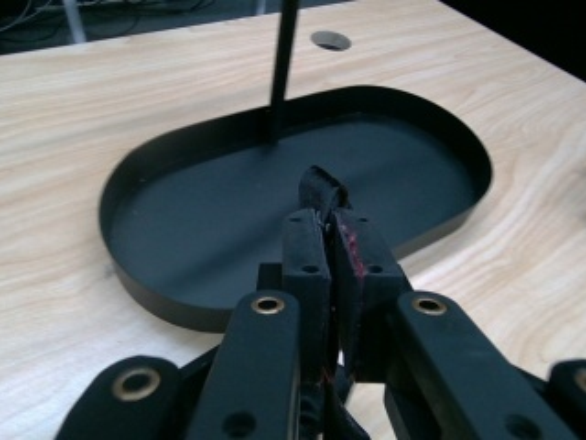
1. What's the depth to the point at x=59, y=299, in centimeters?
22.3 cm.
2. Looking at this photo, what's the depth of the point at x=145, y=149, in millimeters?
270 mm.
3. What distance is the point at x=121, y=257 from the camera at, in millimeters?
245 mm.
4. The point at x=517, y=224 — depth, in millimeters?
316 mm.
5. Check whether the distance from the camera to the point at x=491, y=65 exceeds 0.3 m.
Yes.
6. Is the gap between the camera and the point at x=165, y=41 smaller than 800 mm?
Yes.
